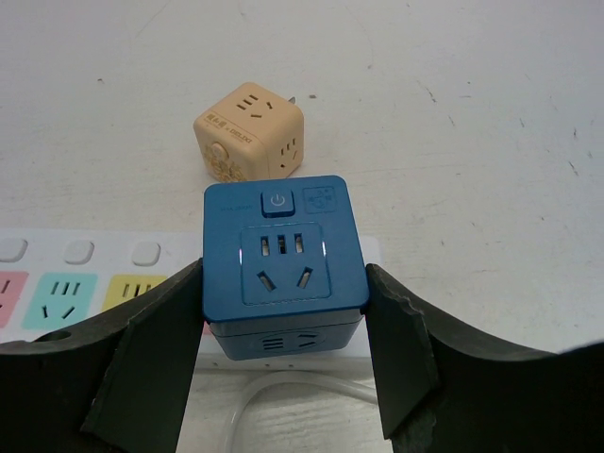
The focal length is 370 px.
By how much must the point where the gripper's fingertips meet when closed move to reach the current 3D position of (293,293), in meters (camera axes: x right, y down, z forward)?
(0.003, 0.005, -0.021)

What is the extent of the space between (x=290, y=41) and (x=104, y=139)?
0.701ft

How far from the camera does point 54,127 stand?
0.32 metres

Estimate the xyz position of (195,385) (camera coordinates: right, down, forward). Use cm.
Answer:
(-6.2, 8.9, 21.4)

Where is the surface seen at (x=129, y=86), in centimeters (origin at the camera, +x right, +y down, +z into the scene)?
(-16.6, -14.0, 35.3)

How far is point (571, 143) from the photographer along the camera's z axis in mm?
316

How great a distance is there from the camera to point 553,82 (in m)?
0.36

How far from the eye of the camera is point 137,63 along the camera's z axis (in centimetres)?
37.1

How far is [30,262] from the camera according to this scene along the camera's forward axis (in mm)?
221

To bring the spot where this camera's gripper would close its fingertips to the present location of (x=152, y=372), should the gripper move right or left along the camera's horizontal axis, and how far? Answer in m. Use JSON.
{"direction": "left", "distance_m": 0.032}

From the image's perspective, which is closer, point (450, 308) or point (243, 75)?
point (450, 308)

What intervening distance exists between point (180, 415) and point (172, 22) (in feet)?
1.41

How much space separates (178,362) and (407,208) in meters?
0.21

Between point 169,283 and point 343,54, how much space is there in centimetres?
34.1

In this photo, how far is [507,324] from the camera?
0.767 ft

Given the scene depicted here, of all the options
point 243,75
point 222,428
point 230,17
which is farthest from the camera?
point 230,17

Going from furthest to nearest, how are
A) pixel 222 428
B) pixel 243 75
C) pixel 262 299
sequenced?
pixel 243 75
pixel 222 428
pixel 262 299

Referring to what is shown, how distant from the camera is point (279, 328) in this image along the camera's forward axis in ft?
0.44

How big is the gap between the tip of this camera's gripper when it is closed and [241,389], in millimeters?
102

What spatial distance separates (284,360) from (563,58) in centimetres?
41.6

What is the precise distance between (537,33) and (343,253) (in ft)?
1.40

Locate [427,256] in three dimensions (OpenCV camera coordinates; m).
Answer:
(0.088, 0.017, 0.259)

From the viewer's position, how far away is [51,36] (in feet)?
1.30

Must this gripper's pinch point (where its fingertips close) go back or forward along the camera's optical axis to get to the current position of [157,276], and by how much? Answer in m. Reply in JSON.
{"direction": "forward", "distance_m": 0.068}

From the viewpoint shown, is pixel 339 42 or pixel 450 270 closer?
pixel 450 270

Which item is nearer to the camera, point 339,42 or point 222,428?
point 222,428

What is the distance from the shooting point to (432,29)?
1.331 ft
